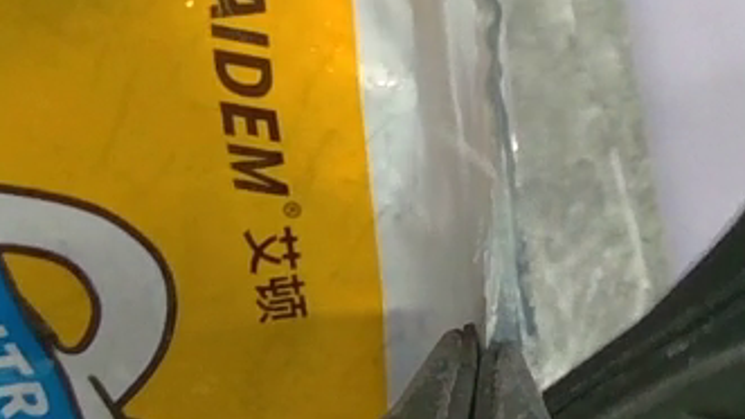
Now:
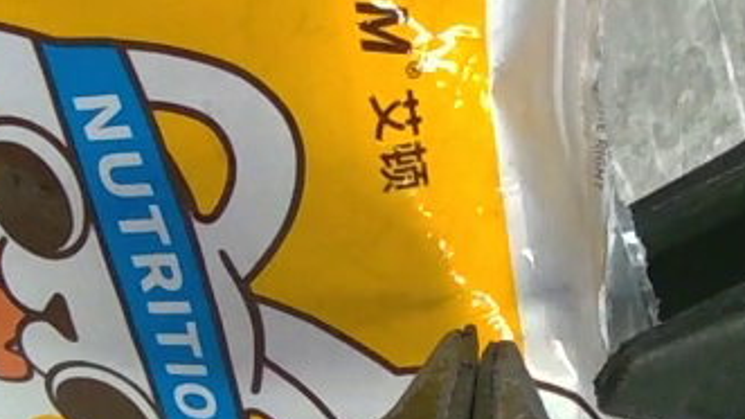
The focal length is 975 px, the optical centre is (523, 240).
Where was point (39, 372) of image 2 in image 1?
out of view
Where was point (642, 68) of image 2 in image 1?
[534, 182]
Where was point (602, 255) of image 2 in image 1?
out of view
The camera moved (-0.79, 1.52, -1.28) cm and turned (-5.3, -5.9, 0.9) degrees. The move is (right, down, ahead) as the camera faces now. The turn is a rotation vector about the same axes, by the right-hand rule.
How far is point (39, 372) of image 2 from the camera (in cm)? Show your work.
Same point in image 1: out of view, so can't triangulate
Estimated depth ≈ 18.0 cm
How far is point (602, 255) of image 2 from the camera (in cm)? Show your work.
Same point in image 1: out of view, so can't triangulate
Estimated depth ≈ 15.8 cm
